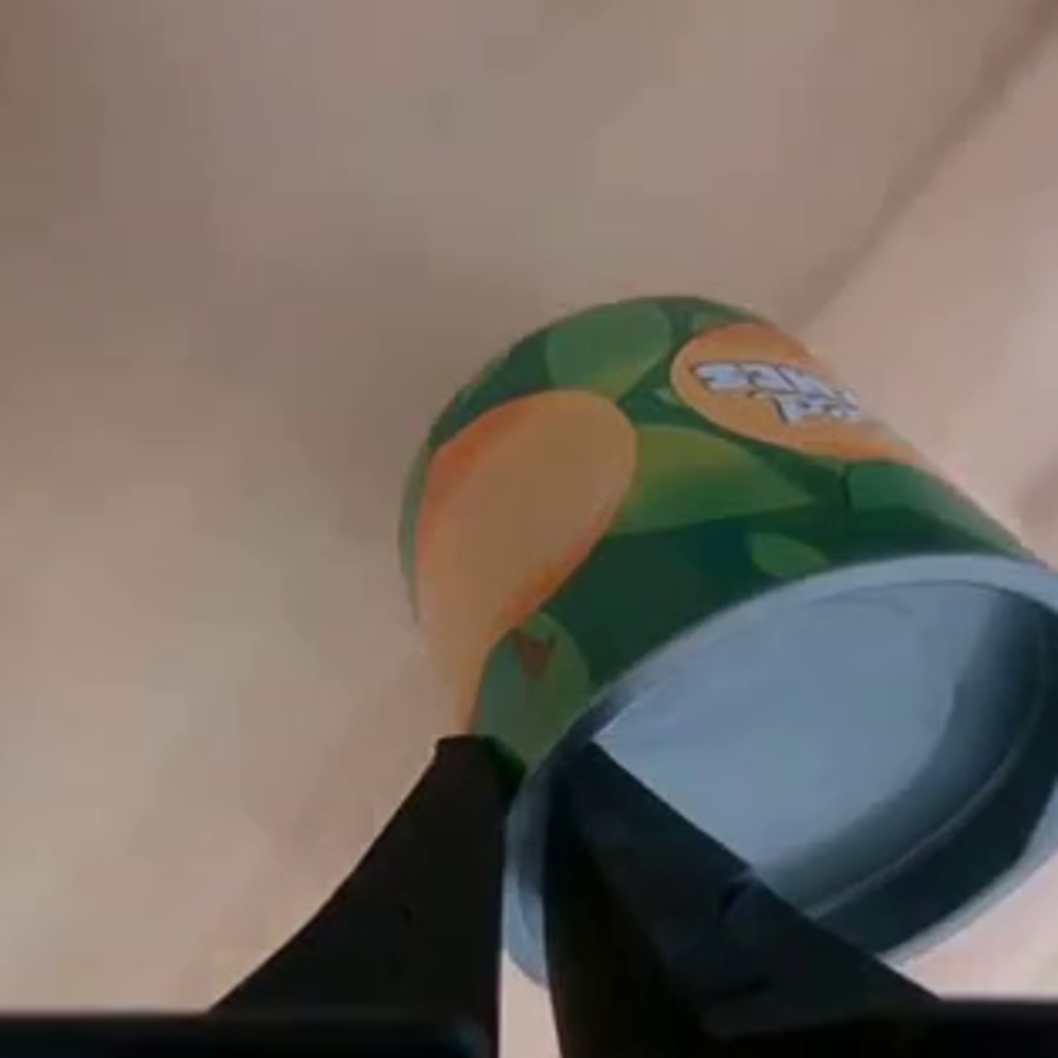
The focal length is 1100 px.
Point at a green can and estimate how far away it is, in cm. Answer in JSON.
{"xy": [722, 598], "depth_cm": 9.9}
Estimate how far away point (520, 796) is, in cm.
9.5
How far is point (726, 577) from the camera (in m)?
0.101
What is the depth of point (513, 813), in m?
0.094
